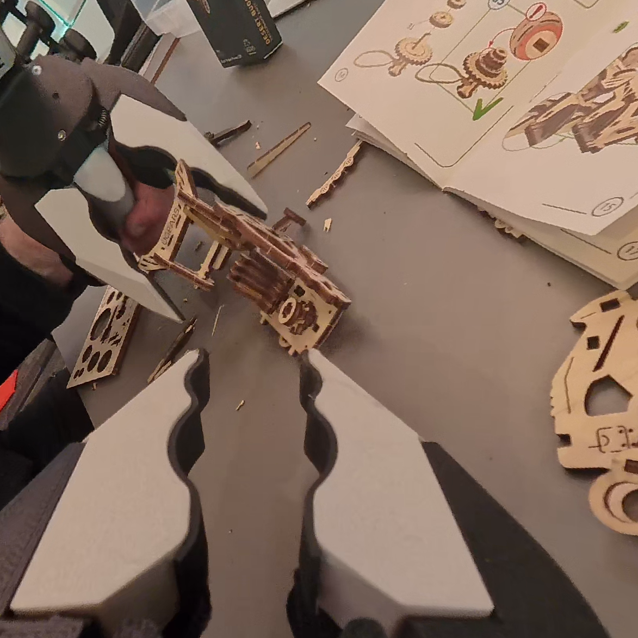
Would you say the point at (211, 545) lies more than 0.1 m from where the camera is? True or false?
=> True.
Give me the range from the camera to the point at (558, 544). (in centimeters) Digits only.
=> 11.0
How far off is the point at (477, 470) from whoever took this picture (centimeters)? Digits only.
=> 13.1
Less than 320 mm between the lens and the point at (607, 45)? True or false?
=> True.
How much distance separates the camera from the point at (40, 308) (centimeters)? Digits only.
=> 31.8
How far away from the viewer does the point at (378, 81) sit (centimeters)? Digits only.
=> 22.0
